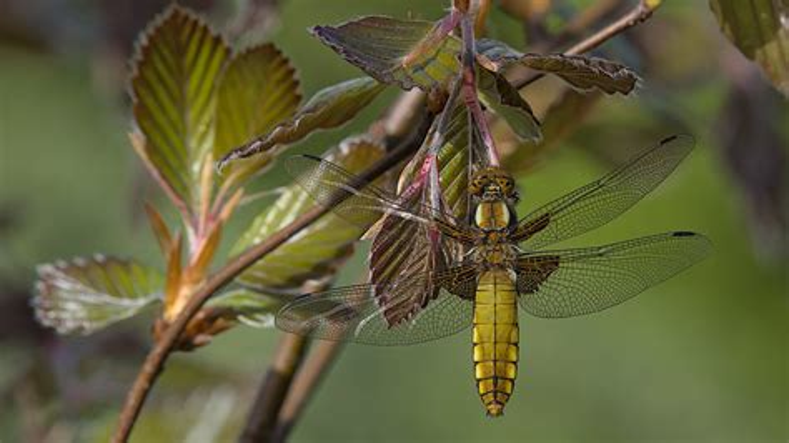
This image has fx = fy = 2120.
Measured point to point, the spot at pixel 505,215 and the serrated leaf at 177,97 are 61 millimeters apart.
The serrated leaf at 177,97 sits 362 millimeters from the camera.
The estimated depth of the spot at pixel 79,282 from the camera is 368 millimeters.
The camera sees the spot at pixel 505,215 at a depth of 346 millimeters.
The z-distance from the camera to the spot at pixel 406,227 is 320 millimeters.
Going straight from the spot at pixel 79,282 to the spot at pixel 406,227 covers 75 millimeters.
